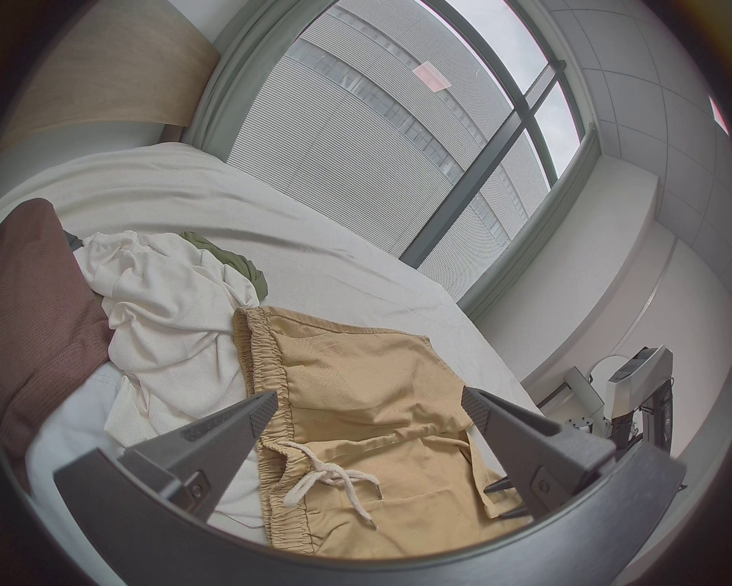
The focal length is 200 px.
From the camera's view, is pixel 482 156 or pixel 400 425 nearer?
pixel 400 425

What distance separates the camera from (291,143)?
0.855 meters

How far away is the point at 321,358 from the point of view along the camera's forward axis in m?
0.202

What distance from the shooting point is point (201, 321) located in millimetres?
144

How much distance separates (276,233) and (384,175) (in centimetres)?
92.8

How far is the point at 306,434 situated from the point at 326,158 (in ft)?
3.954

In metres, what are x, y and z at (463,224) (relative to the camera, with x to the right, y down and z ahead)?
(0.738, -0.515, 1.360)

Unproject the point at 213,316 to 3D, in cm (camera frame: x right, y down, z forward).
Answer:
(-14.4, 2.2, 15.7)

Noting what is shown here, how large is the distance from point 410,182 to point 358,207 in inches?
15.36

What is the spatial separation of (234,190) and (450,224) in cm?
130.7

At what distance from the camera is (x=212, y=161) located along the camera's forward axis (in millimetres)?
606

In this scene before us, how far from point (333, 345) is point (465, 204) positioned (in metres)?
1.398

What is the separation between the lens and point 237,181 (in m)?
0.611

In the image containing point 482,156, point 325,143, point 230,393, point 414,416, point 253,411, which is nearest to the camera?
point 253,411

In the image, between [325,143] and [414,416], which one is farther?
[325,143]

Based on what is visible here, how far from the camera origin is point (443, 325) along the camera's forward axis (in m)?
0.743

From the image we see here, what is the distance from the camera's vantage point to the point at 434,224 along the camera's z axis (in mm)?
1357

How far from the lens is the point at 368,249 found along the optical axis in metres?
0.992

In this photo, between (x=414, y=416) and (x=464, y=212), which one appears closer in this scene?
(x=414, y=416)

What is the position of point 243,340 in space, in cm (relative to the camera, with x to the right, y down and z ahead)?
(-12.2, 4.8, 17.6)

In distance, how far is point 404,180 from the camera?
1163mm

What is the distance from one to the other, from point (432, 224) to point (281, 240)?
1.209 m

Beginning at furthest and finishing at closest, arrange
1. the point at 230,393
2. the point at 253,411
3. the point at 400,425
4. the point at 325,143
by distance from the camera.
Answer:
the point at 325,143
the point at 400,425
the point at 230,393
the point at 253,411
